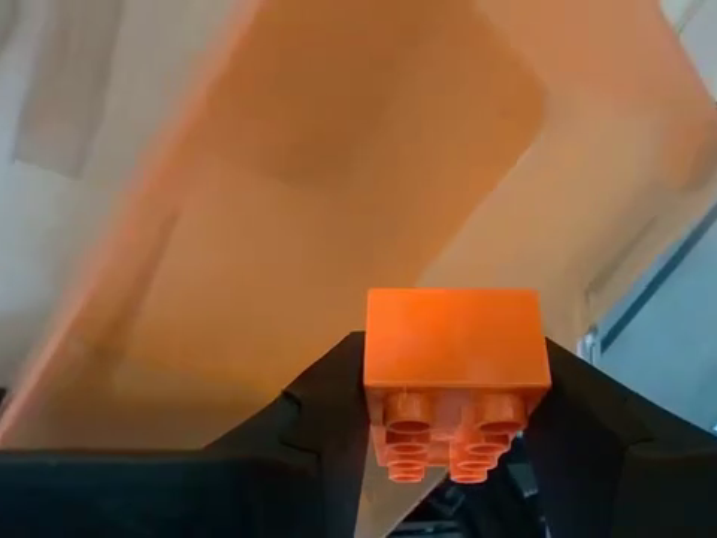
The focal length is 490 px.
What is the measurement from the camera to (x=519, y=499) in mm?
258

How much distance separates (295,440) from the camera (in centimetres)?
6.2

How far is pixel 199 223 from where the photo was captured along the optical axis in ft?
0.549

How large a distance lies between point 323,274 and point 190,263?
48 millimetres

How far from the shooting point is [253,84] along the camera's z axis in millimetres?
148

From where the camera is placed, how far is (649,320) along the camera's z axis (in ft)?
6.039

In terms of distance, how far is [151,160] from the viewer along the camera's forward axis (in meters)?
0.153

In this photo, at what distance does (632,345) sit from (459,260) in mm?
2047

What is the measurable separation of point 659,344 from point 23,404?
7.508 feet

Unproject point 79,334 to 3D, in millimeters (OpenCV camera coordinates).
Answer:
(-98, 23, 179)

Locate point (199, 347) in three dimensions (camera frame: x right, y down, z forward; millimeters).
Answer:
(-62, 31, 196)

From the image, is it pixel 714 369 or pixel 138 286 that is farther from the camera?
pixel 714 369

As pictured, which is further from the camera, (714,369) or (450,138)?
(714,369)

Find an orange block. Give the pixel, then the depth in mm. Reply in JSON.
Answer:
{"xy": [454, 372], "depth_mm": 78}

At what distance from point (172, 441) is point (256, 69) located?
0.542 ft

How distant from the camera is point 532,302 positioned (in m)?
0.083

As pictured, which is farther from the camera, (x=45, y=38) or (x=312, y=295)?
(x=312, y=295)

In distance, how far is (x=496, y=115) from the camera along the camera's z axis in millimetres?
176
